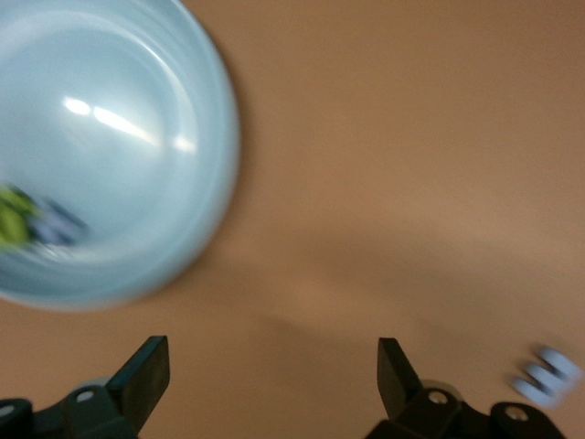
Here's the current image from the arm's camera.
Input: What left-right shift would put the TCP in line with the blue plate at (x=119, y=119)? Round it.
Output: 4 in to the left
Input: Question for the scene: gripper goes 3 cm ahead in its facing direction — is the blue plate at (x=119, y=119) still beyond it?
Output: Yes
